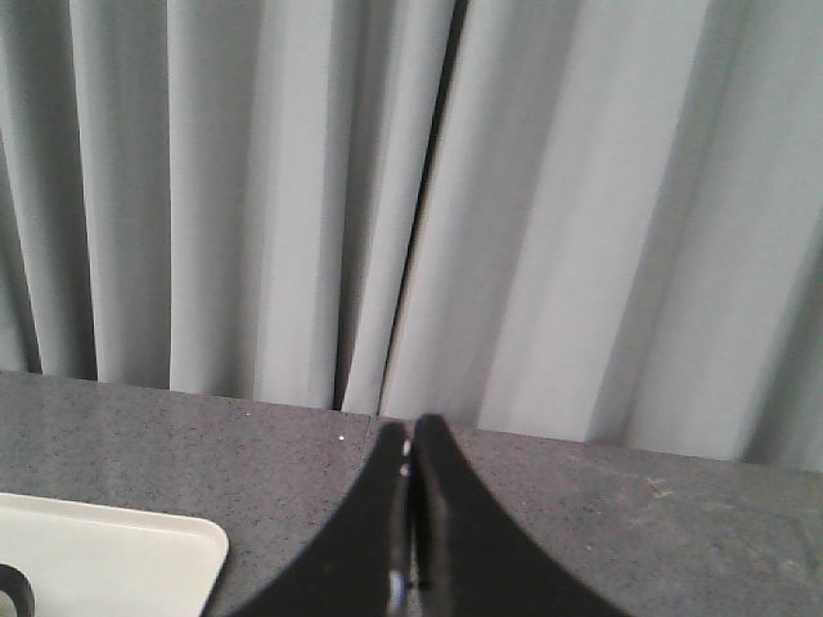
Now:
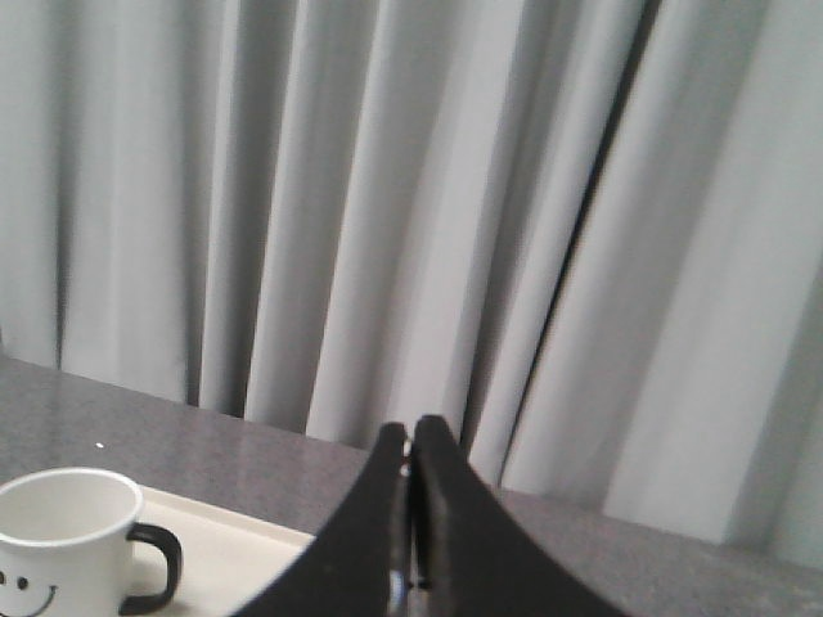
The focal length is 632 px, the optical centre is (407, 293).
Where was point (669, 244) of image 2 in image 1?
[529, 163]
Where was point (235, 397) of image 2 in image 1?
[83, 354]
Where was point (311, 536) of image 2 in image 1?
[182, 516]
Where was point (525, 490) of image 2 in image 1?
[403, 414]
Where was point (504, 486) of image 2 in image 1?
[383, 414]
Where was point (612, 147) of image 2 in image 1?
[468, 62]
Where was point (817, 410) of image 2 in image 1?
[666, 313]
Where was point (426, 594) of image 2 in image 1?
moved
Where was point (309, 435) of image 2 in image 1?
[173, 389]
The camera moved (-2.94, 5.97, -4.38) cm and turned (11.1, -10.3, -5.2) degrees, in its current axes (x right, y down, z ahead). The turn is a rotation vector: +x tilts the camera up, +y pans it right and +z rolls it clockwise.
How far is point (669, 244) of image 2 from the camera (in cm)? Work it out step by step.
In image 1: (529, 163)
Lens distortion: small
Corrected for the turn = (529, 163) rotated by (-11.1, 10.3, 5.2) degrees = (655, 301)
Shift in y = 301 − 244 = 57 px
Pixels from centre = 301 − 293 = 8 px
Depth = (focal length × move down − pixels from centre × move ahead) / shift = (632 × 5.97 − 8 × (-4.38)) / 57 = (3773.04 − (-35.04)) / 57 = 3808.08 / 57 = 66.8 cm
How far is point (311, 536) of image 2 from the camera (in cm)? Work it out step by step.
In image 1: (182, 516)
Lens distortion: small
Corrected for the turn = (182, 516) rotated by (-11.1, 10.3, 5.2) degrees = (265, 632)
Shift in y = 632 − 536 = 96 px
Pixels from centre = 632 − 293 = 339 px
Depth = (focal length × move down − pixels from centre × move ahead) / shift = (632 × 5.97 − 339 × (-4.38)) / 96 = (3773.04 − (-1484.82)) / 96 = 5257.86 / 96 = 54.8 cm
